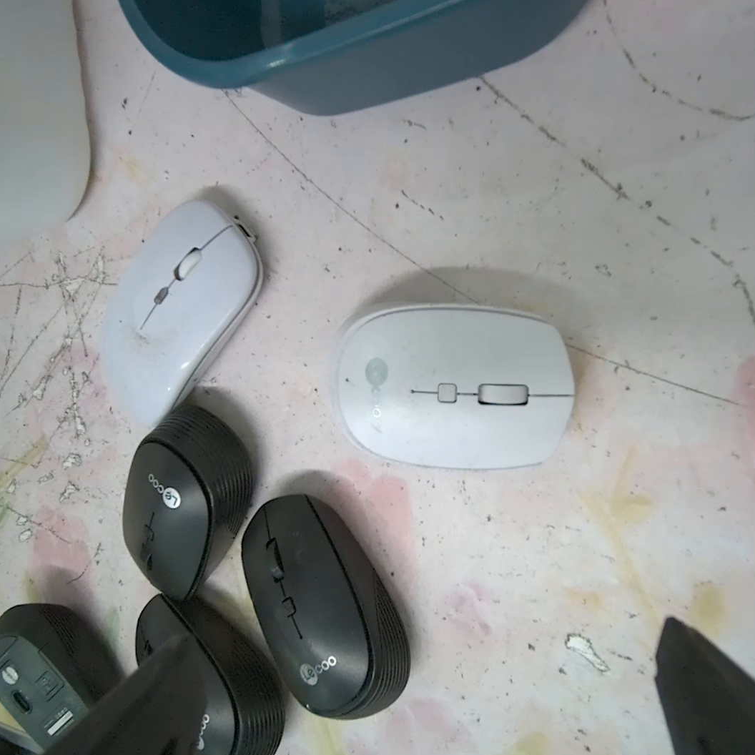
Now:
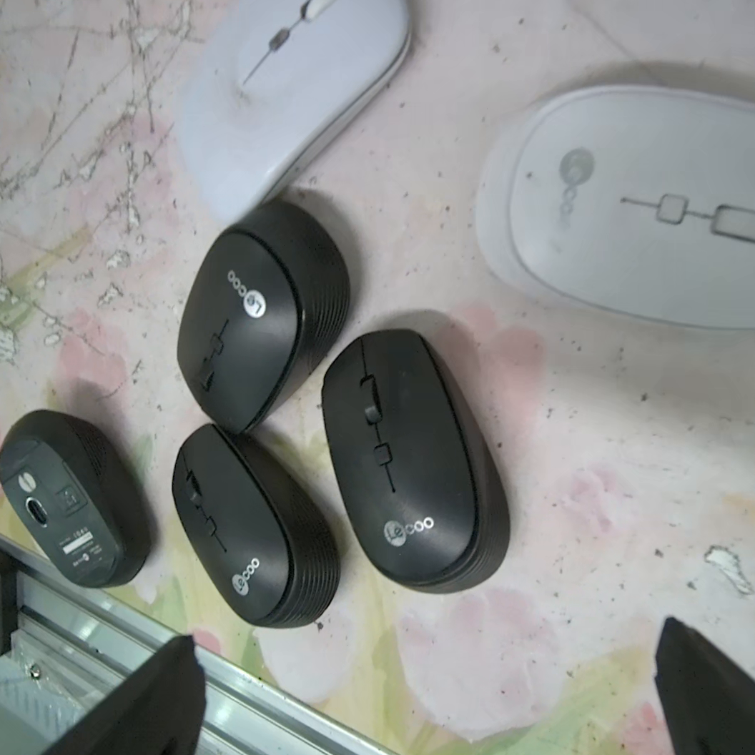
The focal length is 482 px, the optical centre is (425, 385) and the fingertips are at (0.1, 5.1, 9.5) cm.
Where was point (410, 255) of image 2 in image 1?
[295, 429]
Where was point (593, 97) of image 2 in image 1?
[381, 317]
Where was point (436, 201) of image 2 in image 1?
[306, 385]
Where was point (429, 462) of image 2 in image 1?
[325, 606]
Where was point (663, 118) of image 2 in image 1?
[428, 327]
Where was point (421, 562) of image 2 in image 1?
[334, 695]
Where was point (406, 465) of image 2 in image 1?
[308, 613]
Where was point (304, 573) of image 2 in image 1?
[249, 718]
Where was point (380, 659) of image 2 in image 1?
out of view
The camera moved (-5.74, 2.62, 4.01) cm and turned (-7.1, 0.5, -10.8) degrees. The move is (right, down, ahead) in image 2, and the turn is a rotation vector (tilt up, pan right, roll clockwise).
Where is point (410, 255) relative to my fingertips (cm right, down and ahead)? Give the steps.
Same point in image 1: (295, 429)
Lens distortion: small
With the camera's turn undone = (295, 429) rotated by (7.1, -0.5, 10.8) degrees = (290, 344)
Disparity in x = 290 - 410 = -120 px
Pixels from centre = 290 - 425 = -135 px
Depth = (focal length · move right - pixels from centre · move ahead) / disparity = (482 · (-5.74) - (-135) · 4.01) / (-120) = (-2766.68 - (-541.35)) / (-120) = -2225.33 / (-120) = 18.5 cm
Right of the camera ≈ -0.6 cm
Down from the camera ≈ -4.7 cm
From the fingertips = (right, down, depth) - fingertips = (-0.6, -4.7, 18.5) - (0.1, 5.1, 9.5) = (-0.7, -9.8, 9.0) cm
Between the fingers? no
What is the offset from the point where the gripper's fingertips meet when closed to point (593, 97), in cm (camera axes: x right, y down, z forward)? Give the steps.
Same point in image 1: (381, 317)
Lens distortion: small
With the camera's turn undone = (381, 317) rotated by (7.1, -0.5, 10.8) degrees = (395, 247)
Disparity in x = 395 - 593 = -198 px
Pixels from centre = 395 - 425 = -30 px
Depth = (focal length · move right - pixels from centre · move ahead) / disparity = (482 · (-5.74) - (-30) · 4.01) / (-198) = (-2766.68 - (-120.3)) / (-198) = -2646.38 / (-198) = 13.4 cm
Right of the camera ≈ 4.7 cm
Down from the camera ≈ -7.5 cm
From the fingertips = (right, down, depth) - fingertips = (4.7, -7.5, 13.4) - (0.1, 5.1, 9.5) = (4.6, -12.6, 3.9) cm
Between the fingers? no
